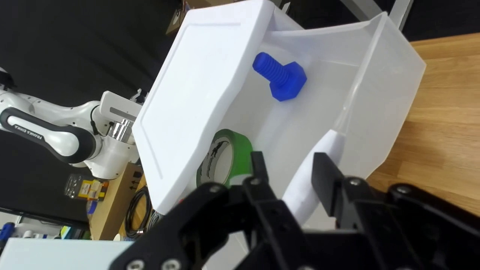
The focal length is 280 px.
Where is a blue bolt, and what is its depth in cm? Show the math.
Location: (285, 76)
Endpoints: (267, 53), (296, 95)
Size in the image = √((296 − 267)² + (95 − 53)²) = 51 px
Actual size ≈ 6.5 cm
Depth = focal length × actual size / size in the image = 280 × 6.5 / 51 = 35.7 cm
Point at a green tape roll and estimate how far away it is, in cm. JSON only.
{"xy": [227, 138], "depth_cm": 37.9}
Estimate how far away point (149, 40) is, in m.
2.106
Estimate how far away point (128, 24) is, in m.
2.003
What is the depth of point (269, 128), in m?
0.372
